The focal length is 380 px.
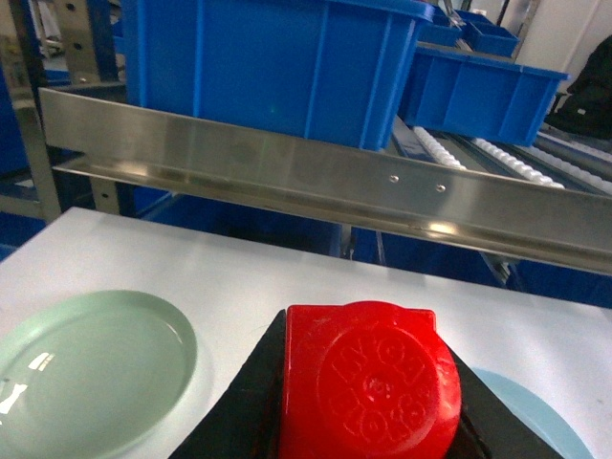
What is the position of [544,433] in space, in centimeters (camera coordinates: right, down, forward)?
(23.2, 19.8, 38.0)

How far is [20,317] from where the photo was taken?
1.298ft

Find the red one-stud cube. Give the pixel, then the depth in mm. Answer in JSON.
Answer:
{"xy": [374, 378], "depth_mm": 66}

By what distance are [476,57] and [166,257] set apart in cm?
76.2

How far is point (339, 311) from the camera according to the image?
78 mm

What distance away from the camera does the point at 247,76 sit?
0.428 meters

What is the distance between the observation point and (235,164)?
1.535 ft

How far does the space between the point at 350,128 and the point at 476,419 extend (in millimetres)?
409

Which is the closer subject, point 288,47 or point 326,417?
point 326,417

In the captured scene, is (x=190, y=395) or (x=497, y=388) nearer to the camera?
(x=190, y=395)

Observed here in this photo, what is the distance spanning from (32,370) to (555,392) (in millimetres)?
540

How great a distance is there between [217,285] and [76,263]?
18.0cm

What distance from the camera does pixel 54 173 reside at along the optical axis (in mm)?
645

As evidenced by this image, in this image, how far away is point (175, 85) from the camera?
44.0cm

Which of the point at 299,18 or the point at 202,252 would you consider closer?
the point at 299,18

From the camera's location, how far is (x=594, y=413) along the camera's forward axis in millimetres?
412

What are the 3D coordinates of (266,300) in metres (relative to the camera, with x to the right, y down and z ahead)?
(-0.058, 0.079, 0.473)

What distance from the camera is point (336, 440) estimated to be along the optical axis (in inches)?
2.38
